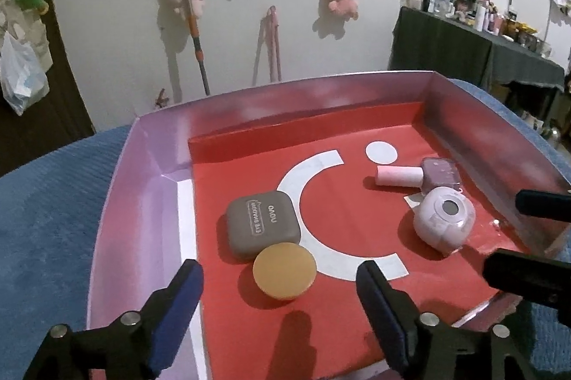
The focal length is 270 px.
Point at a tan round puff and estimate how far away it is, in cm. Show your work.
Location: (284, 272)
Opposite edges: (262, 292), (306, 248)
Size in the image = sqrt((306 - 262)**2 + (292 - 248)**2) = 62 px
True size ~ 3.8 cm
Distance from the camera = focal length * true size / size in the image = 270 * 3.8 / 62 = 16.5 cm
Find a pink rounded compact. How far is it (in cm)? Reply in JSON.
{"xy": [445, 220], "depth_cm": 16.1}
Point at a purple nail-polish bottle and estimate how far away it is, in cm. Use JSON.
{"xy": [433, 174], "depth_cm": 19.9}
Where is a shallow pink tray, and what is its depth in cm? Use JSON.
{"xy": [137, 222], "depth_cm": 16.6}
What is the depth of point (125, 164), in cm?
16.1
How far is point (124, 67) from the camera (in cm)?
108.1
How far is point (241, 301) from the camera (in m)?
0.16
